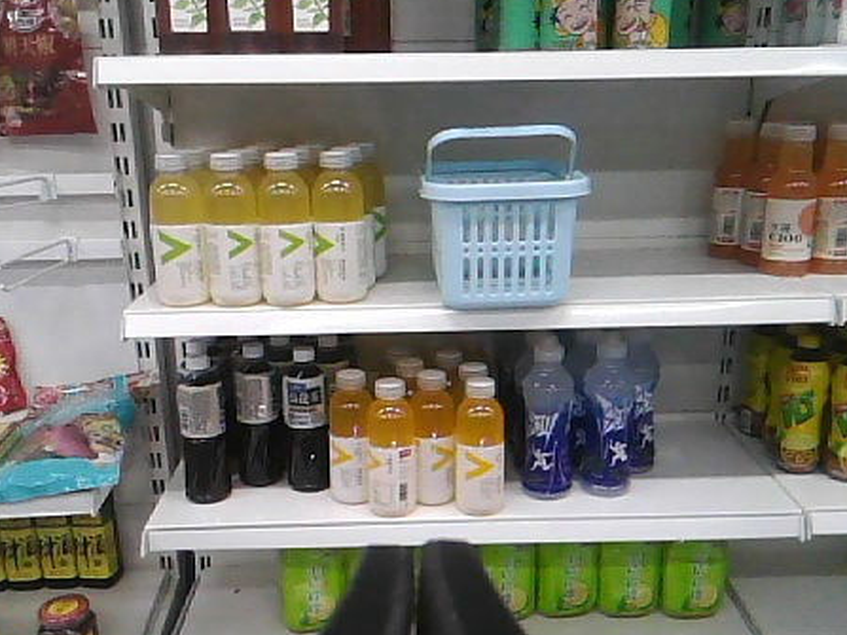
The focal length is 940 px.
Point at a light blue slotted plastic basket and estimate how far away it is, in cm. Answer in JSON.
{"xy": [504, 241], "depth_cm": 109.5}
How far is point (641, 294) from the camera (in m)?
1.195
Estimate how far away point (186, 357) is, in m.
1.269
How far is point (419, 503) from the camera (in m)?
1.286
